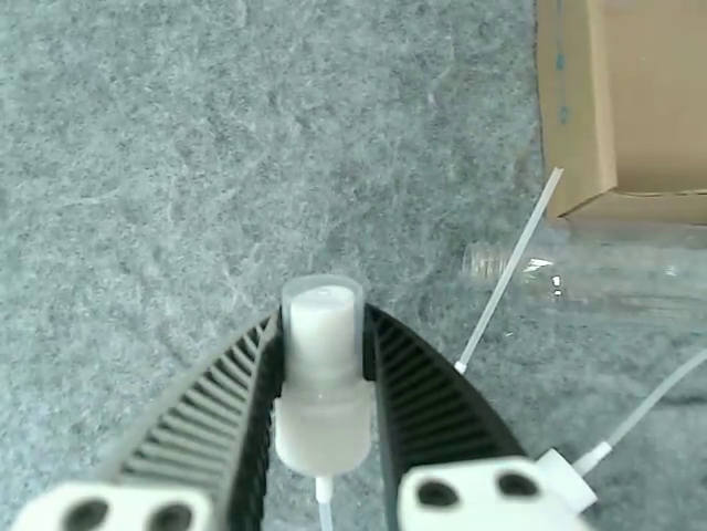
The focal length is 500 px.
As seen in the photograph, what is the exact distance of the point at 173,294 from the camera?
0.252m

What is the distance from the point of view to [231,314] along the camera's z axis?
0.246 meters

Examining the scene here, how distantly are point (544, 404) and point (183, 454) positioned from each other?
0.182 metres

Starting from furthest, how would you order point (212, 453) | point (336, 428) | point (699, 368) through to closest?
point (699, 368) > point (336, 428) > point (212, 453)

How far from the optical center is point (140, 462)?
0.270 feet

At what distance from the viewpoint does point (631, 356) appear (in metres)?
0.222

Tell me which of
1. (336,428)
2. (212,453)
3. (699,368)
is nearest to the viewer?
(212,453)

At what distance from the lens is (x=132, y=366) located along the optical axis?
0.803 feet

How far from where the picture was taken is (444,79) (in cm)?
26.4

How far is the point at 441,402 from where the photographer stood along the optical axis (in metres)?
0.097

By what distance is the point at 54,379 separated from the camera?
246 millimetres

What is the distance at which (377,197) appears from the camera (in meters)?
0.256

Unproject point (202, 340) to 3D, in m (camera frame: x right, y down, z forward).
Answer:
(-0.074, 0.035, 0.245)

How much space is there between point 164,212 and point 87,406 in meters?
0.102

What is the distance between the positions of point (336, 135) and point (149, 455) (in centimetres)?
20.8

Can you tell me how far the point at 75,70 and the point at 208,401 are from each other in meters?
0.259

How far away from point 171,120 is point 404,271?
15.0 cm

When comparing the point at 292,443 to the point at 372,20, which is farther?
the point at 372,20

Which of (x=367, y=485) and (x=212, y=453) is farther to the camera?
(x=367, y=485)

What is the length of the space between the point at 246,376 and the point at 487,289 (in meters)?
0.162

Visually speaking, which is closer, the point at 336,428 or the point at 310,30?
the point at 336,428

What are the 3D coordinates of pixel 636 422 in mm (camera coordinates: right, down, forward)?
(122, 65, 215)

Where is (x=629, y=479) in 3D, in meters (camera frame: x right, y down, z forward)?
(0.119, 0.090, 0.214)
